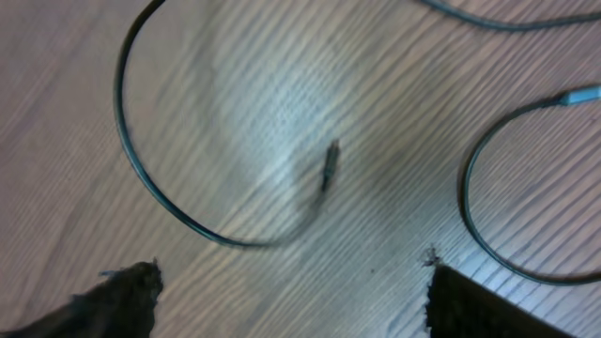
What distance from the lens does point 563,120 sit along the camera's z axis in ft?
0.726

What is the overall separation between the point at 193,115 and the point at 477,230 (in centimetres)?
25.1

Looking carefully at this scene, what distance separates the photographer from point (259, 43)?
24.8 cm

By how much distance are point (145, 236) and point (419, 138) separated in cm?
25.7

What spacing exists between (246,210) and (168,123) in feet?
0.338

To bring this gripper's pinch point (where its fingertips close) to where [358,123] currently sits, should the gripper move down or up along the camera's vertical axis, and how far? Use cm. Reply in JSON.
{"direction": "up", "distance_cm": 7.0}

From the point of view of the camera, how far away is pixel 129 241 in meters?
0.286

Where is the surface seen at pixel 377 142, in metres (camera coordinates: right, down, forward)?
(0.063, -0.020, 0.243)

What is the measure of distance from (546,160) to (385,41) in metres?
0.150

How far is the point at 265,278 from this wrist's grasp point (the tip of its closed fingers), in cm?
18.7

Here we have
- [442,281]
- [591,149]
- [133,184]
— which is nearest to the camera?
[442,281]

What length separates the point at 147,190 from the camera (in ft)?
0.909

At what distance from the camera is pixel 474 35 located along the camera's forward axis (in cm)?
22.4

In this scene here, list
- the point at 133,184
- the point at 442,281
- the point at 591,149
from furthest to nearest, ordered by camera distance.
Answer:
the point at 133,184 > the point at 591,149 > the point at 442,281

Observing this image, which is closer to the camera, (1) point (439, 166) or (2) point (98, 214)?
(1) point (439, 166)

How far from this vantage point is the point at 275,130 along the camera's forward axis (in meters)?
0.254

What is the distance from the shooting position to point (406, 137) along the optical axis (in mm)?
239

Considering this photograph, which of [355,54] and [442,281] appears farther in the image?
[355,54]

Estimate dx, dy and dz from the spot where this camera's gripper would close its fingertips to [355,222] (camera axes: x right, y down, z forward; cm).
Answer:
(4.8, 1.0, 15.7)

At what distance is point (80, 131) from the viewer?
0.922ft

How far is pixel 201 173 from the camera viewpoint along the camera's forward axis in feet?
0.877

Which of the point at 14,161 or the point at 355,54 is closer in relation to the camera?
the point at 355,54

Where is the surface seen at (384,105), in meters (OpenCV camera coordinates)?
(0.068, -0.049, 0.239)

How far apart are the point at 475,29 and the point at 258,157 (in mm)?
193

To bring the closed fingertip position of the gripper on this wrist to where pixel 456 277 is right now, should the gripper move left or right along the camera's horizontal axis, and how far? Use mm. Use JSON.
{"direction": "right", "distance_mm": 43}

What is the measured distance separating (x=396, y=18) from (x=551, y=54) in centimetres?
11.4

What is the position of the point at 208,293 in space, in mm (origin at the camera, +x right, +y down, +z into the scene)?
(-82, 116, 279)
